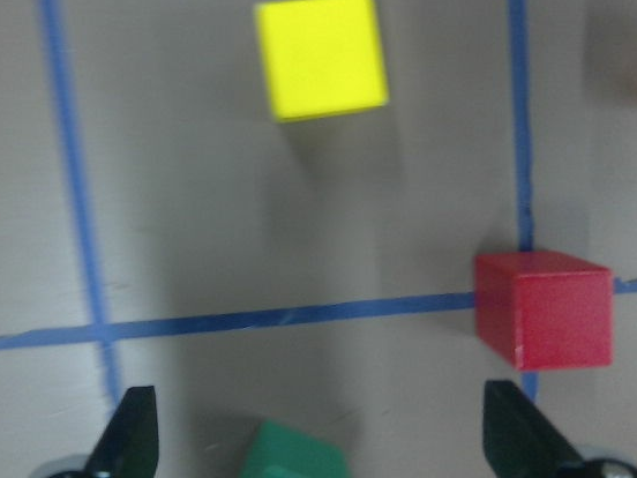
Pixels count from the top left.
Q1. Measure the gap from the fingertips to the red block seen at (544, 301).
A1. The gap is 7.9 inches.

